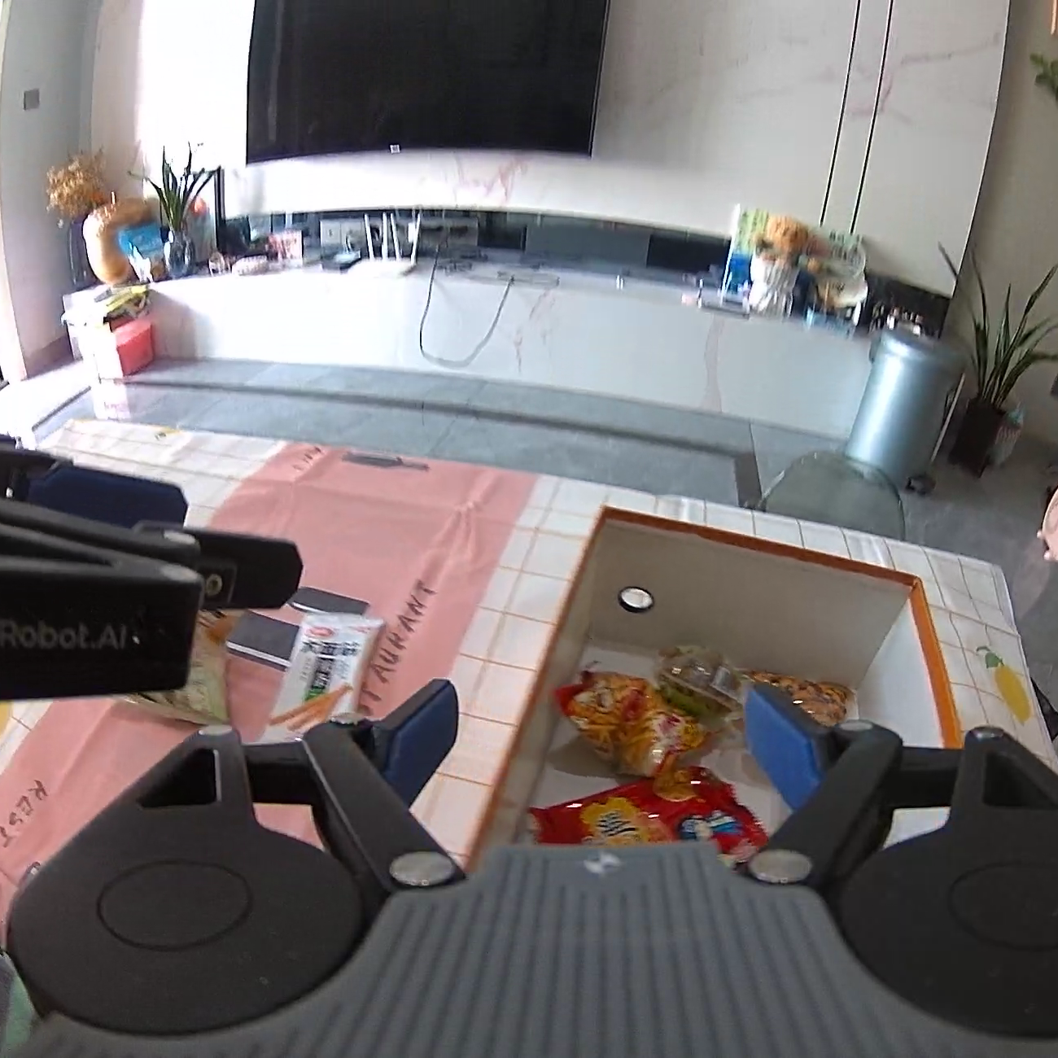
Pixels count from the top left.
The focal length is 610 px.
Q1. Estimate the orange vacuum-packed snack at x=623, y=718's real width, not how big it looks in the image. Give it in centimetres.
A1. Probably around 4.9 cm.

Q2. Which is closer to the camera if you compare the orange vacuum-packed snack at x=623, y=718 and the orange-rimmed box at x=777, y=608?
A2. The closer one is the orange vacuum-packed snack.

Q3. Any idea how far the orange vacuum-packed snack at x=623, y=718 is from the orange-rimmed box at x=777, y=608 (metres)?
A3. Around 0.128 m, point to point.

